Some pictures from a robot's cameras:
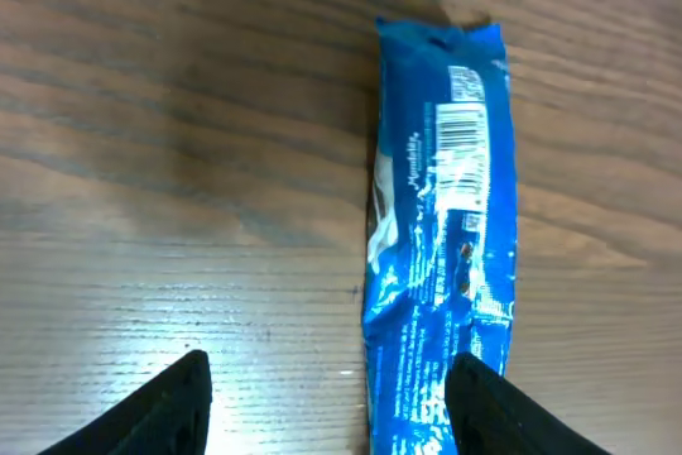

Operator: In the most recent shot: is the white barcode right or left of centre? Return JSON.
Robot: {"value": "right"}
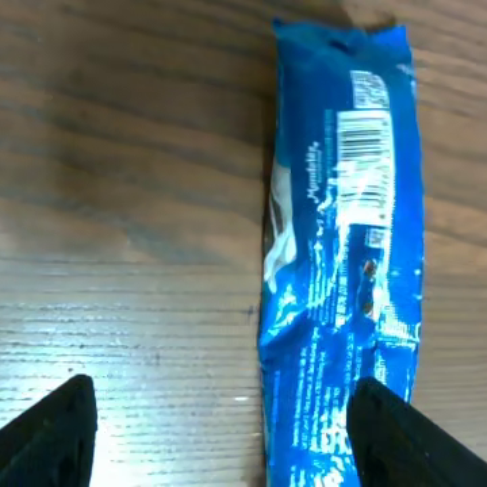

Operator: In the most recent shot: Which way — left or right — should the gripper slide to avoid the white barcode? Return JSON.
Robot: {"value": "left"}
